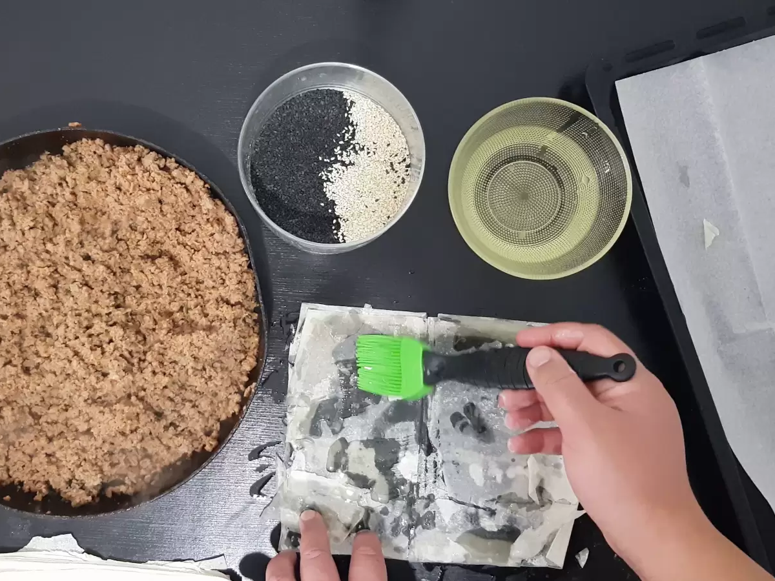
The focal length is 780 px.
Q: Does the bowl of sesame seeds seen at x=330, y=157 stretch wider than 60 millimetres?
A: Yes.
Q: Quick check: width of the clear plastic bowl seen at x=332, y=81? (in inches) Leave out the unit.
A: 4.9
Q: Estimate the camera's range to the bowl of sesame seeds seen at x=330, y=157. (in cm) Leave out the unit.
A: 52.6
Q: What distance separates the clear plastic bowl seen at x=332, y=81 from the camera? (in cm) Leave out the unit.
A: 53.7
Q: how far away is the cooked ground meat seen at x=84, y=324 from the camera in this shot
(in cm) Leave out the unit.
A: 49.5
